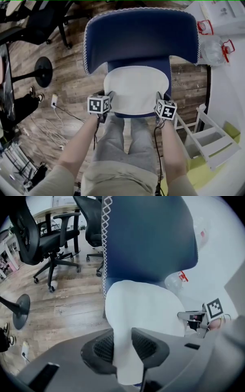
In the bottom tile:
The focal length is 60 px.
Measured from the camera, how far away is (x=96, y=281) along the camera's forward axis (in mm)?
748

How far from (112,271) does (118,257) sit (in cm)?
4.6

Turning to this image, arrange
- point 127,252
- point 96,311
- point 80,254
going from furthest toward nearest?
point 80,254, point 96,311, point 127,252

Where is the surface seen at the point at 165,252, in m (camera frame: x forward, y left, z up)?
(0.167, -0.152, 0.148)

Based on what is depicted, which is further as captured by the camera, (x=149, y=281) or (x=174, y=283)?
(x=174, y=283)

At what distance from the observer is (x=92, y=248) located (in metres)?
1.136

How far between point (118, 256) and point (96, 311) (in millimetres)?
558

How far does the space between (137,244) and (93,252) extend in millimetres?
1335

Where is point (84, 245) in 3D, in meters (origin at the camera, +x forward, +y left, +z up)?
(1.148, 0.919, 1.192)

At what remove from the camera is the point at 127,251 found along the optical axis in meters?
0.141

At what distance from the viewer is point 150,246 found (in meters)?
0.142

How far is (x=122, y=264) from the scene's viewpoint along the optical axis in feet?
0.563

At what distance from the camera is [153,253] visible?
0.537ft

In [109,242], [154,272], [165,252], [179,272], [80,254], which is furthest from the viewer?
[80,254]

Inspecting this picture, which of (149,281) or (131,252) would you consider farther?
(149,281)

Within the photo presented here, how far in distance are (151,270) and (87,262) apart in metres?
1.024

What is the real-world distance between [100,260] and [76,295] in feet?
2.379

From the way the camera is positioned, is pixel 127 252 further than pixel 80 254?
No

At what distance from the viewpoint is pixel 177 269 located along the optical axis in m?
0.261

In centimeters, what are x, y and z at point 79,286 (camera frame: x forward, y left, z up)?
(63.5, 50.2, 8.7)

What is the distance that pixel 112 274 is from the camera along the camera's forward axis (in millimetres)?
197

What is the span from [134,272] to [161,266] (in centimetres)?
12.8

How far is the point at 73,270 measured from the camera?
0.721 m
